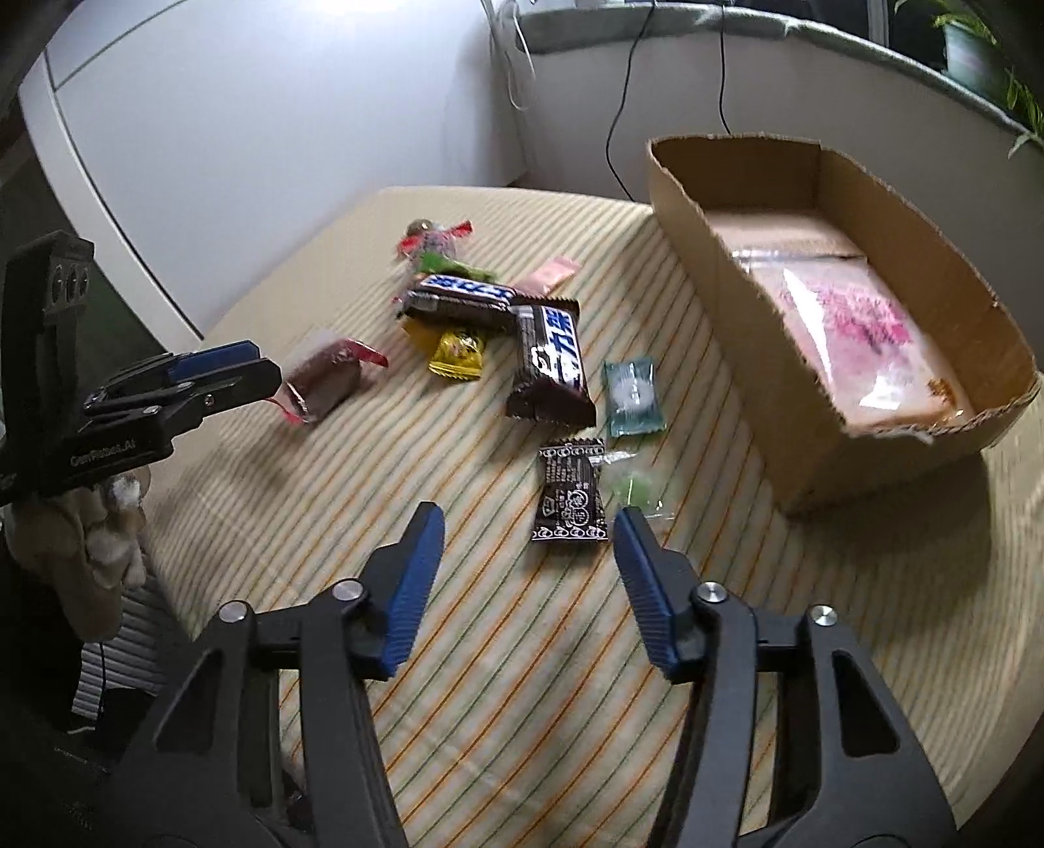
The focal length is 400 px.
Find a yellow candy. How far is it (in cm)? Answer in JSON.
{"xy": [457, 350], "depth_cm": 21.0}
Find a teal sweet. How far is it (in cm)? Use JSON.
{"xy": [631, 396], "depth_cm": 17.8}
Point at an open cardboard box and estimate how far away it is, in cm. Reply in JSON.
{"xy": [731, 280], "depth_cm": 14.4}
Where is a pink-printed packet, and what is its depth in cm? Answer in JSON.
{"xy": [862, 338], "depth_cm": 11.9}
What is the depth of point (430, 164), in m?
0.508
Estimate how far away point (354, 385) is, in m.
0.219
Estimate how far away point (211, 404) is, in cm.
13.3
